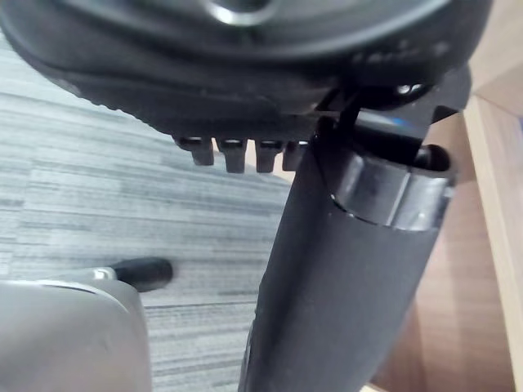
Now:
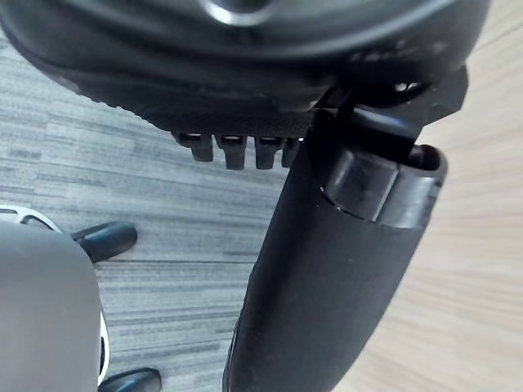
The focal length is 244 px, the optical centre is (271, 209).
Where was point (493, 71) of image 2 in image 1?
[491, 86]
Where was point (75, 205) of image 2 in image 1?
[58, 252]
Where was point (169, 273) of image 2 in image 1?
[159, 320]
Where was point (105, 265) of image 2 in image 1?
hidden
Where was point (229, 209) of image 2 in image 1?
[223, 245]
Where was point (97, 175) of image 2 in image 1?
[82, 219]
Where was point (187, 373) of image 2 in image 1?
out of view
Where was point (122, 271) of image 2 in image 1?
hidden
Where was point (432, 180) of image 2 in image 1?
on the gripper
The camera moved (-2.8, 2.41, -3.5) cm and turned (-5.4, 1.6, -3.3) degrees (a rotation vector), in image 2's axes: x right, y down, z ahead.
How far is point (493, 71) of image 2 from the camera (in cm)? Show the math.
In image 1: (491, 86)
Lens distortion: small
Without the rotation = (491, 86) rotated by (5.4, -1.6, 3.3) degrees = (497, 73)
Disparity in x = 497 − 493 = 4 px, too small to triangulate
Depth by eye ≈ 34.0 cm
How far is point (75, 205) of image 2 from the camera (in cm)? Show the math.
In image 1: (58, 252)
Lens distortion: small
Without the rotation = (58, 252) rotated by (5.4, -1.6, 3.3) degrees = (46, 217)
Disparity in x = 46 − 75 = -29 px
Pixels from centre = 46 − 271 = -225 px
Depth = (focal length × move right − pixels from centre × move ahead) / disparity = (244 × (-2.8) − (-225) × (-3.5)) / (-29) = (-683.2 − 787.5) / (-29) = -1470.7 / (-29) = 50.7 cm
